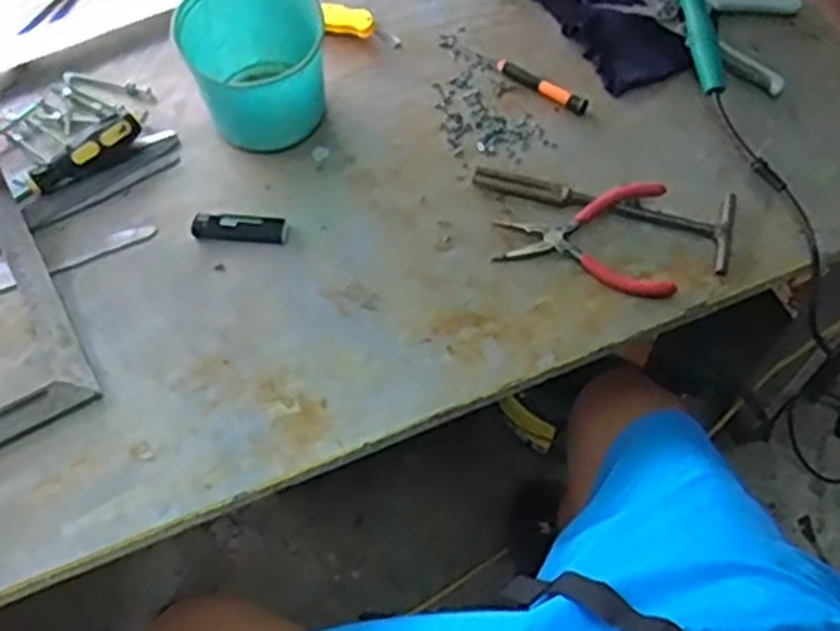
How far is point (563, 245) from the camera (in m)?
0.729
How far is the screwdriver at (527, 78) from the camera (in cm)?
85.0
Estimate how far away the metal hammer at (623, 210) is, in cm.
77.7
